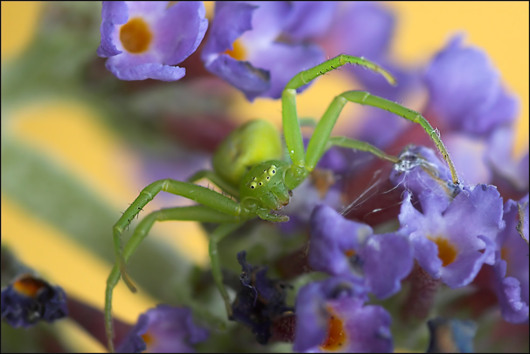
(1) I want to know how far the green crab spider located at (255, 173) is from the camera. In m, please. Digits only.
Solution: 0.064
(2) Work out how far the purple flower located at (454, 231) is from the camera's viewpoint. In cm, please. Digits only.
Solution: 5.6
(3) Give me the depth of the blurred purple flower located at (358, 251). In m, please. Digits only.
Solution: 0.053
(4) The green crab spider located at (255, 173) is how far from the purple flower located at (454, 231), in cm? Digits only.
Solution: 1.5
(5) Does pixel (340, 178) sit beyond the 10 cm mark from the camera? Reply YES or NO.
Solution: NO
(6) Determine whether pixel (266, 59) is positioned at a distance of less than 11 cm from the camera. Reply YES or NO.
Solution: YES
